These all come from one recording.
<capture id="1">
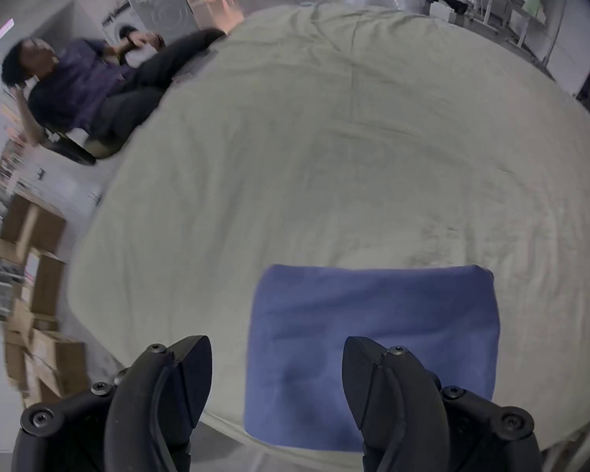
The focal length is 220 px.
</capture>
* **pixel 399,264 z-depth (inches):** 9
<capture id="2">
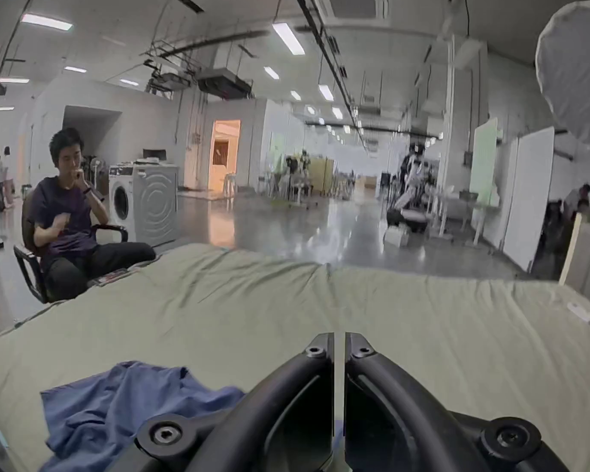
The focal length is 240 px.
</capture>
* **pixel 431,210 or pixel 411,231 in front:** pixel 411,231
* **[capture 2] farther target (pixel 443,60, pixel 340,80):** pixel 340,80
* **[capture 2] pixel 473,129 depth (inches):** 173
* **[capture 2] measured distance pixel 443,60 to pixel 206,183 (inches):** 307
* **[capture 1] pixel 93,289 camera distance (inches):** 10
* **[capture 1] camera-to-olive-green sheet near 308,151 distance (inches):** 12
